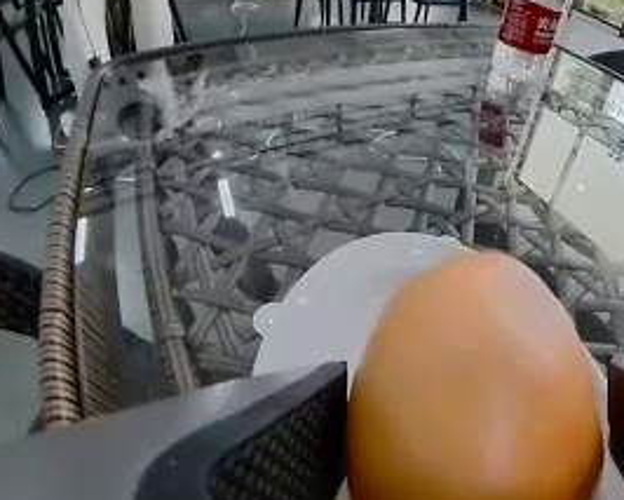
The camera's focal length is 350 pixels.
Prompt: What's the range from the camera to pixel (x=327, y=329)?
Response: roughly 15.5 centimeters

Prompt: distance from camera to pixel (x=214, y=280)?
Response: roughly 19.5 centimeters

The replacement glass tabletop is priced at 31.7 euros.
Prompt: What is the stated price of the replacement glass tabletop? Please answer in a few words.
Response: 31.7 euros

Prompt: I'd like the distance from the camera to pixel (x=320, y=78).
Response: roughly 34.0 centimeters

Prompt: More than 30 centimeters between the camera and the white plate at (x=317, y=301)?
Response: no

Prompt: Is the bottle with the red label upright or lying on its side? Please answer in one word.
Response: Upright

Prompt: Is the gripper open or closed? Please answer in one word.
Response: Open

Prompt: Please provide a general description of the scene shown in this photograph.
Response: A brown, egg-shaped object appears close to the camera at the gripper, above a pale, rounded item on a glass-topped table with a woven frame. A clear bottle with a red label stands near the far edge of the table. Dark furniture legs and a cable are visible on the floor in the background.

